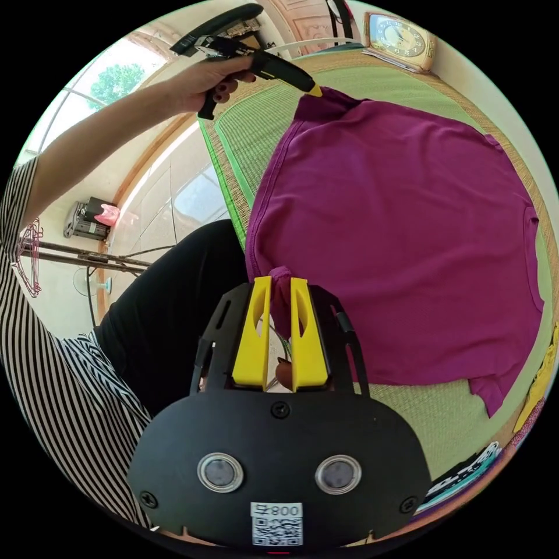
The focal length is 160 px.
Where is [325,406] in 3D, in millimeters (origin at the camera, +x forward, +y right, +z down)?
(44, 15, 41)

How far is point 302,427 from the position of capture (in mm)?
39

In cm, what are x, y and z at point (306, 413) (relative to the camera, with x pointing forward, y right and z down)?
(4.3, 0.8, 4.2)

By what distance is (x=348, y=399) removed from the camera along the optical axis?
0.150 ft

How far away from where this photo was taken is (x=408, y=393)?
0.155m

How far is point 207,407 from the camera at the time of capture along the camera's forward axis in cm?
4.3

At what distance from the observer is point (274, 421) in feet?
0.134

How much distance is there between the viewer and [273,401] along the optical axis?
0.152 ft

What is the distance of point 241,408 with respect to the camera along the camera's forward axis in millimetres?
44

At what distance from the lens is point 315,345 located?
72mm

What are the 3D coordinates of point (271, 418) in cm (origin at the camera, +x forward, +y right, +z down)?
(4.2, -0.3, 4.3)

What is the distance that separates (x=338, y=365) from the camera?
2.50 inches
